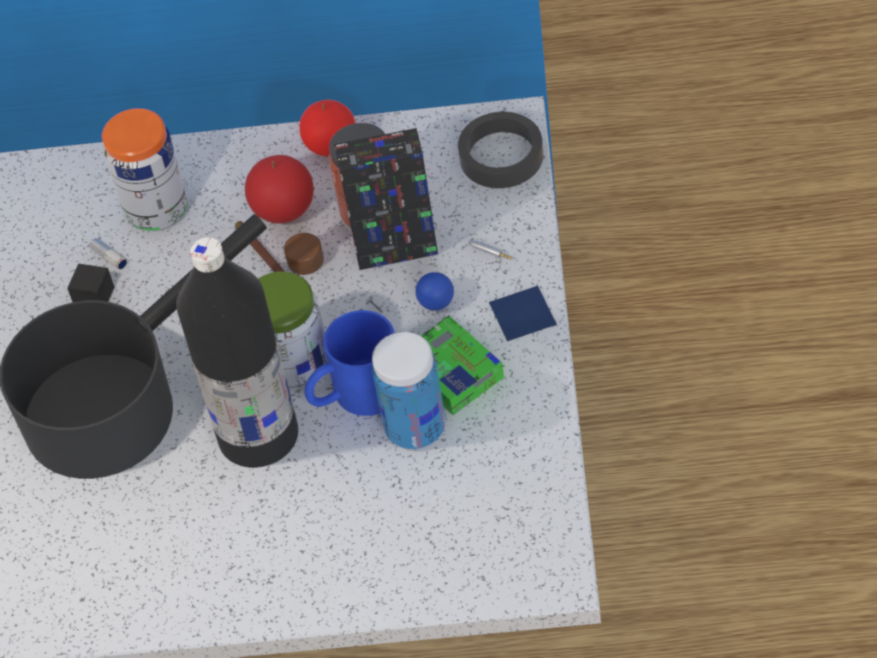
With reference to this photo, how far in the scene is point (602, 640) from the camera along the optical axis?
3.094 m

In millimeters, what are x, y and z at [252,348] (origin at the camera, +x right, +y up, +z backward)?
(-185, -19, -2206)

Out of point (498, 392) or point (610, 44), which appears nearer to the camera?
point (498, 392)

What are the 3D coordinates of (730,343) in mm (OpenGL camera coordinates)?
(444, -21, -3382)

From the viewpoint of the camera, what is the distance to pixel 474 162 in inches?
100.67

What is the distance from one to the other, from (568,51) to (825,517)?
1.013 meters

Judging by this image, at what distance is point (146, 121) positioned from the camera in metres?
2.494

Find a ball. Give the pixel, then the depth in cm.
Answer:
[434, 291], 242.9 cm

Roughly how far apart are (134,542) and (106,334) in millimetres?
252

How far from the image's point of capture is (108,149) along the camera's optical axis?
247.7 centimetres

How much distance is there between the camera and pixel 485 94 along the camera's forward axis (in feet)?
10.013

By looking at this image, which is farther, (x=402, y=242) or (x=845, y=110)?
(x=845, y=110)

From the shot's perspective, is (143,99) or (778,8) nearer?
(143,99)

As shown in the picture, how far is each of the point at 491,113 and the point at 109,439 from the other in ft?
2.016

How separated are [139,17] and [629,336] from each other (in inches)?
37.26

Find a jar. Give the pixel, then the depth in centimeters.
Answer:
[408, 390], 226.4 centimeters

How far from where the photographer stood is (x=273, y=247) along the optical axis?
2.540 m

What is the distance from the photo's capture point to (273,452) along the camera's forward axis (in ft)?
7.692

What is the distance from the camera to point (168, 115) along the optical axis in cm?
305.2
